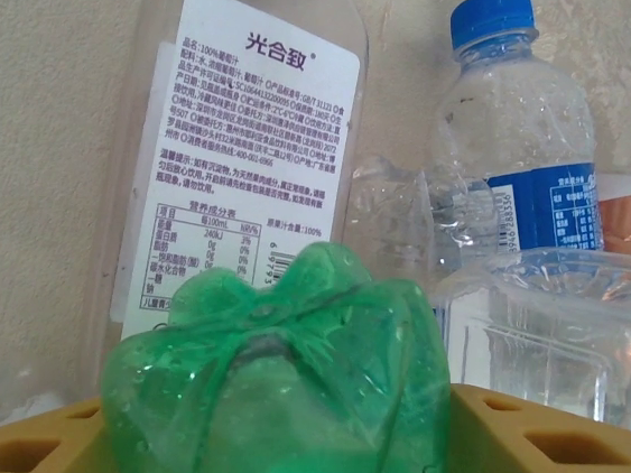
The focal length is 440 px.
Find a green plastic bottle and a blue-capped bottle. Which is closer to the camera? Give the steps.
Green plastic bottle: at (278, 396), depth ≈ 6.9 cm
Blue-capped bottle: at (513, 127), depth ≈ 16.0 cm
Comparison: 6.9 < 16.0
Answer: green plastic bottle
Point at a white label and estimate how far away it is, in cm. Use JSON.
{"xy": [244, 149], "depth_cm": 11.4}
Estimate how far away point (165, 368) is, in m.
0.069
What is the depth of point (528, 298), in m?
0.116
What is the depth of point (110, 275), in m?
0.138
